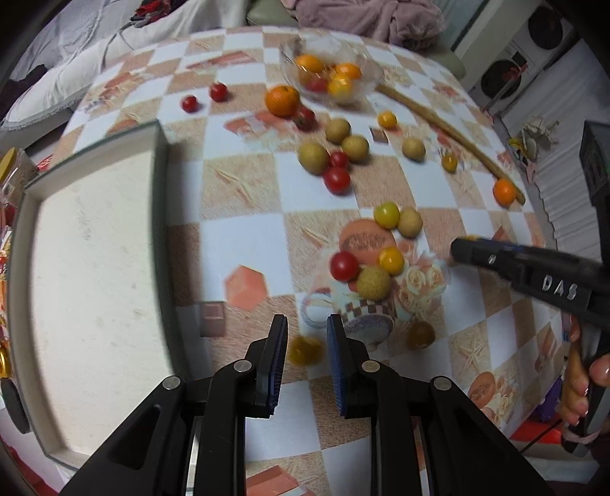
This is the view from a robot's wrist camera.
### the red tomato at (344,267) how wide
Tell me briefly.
Close to 21 millimeters.

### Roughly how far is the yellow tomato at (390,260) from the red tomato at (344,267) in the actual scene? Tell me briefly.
Just about 39 millimeters.

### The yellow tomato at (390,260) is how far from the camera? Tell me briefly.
170 millimeters, roughly.

